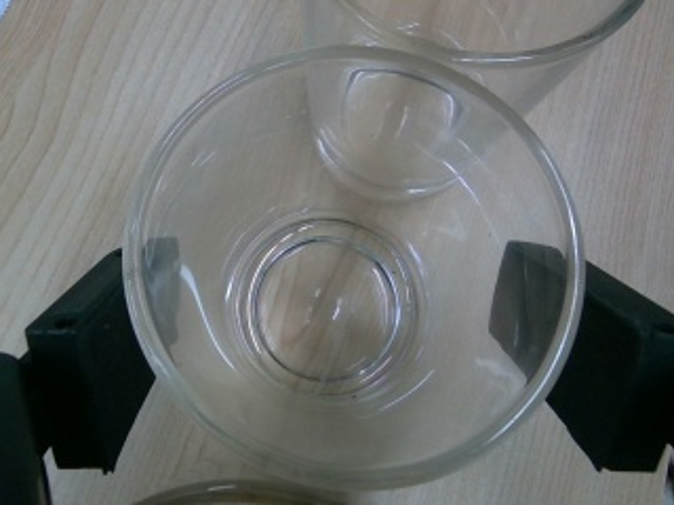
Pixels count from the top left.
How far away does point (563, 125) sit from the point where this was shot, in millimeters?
178 millimeters
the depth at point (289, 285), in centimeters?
15.5 centimeters
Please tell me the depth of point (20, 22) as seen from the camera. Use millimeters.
172 millimeters
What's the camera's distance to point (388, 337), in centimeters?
15.2 centimeters
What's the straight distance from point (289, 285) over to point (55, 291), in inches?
3.2 inches
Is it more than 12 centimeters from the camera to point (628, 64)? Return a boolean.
True
